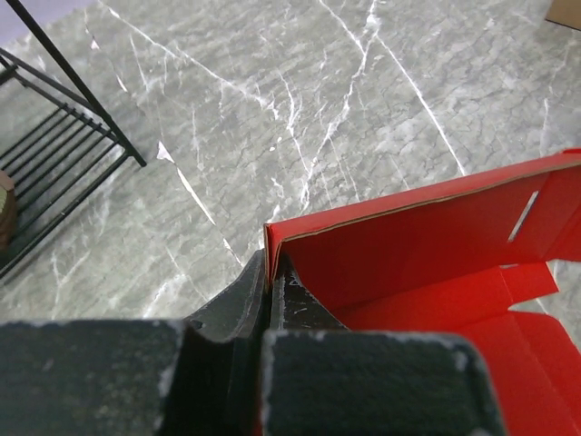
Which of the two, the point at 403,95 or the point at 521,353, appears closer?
the point at 521,353

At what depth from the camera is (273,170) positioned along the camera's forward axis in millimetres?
265

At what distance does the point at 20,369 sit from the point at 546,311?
0.766 feet

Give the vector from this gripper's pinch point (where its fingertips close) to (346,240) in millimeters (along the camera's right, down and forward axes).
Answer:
(30, -9, -1)

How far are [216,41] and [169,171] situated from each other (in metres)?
0.16

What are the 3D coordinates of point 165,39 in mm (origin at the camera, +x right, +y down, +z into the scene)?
(-130, -189, 369)

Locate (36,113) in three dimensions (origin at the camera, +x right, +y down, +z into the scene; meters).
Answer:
(-0.241, -0.101, 0.336)

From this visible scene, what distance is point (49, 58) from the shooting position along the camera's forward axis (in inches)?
15.01

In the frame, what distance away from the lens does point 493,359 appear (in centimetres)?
18.1

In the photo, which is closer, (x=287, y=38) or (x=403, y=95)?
(x=403, y=95)

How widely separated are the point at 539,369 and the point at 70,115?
400mm

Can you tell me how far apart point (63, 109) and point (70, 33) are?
0.14 metres

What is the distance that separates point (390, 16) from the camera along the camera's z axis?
337mm

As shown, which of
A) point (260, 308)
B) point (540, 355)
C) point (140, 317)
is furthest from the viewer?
point (140, 317)

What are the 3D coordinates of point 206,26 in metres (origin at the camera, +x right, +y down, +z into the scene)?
(-0.087, -0.203, 0.370)

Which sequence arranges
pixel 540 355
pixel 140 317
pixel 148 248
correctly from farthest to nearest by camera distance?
pixel 148 248, pixel 140 317, pixel 540 355

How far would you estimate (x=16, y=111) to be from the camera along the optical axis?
34.1 cm

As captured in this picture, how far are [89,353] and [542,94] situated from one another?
13.08 inches

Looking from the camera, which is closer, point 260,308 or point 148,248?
point 260,308

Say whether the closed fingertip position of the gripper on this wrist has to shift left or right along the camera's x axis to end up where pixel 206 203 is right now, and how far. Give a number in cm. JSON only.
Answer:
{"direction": "left", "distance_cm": 5.4}

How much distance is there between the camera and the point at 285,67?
1.053ft

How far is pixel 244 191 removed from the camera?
26.0cm

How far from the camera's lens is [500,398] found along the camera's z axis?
0.17 metres

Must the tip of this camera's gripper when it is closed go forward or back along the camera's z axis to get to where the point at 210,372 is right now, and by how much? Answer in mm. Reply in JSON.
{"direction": "back", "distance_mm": 101}

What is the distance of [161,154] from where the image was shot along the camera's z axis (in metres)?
0.29

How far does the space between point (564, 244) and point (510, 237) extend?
3.5 centimetres

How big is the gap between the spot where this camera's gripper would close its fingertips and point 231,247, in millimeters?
95
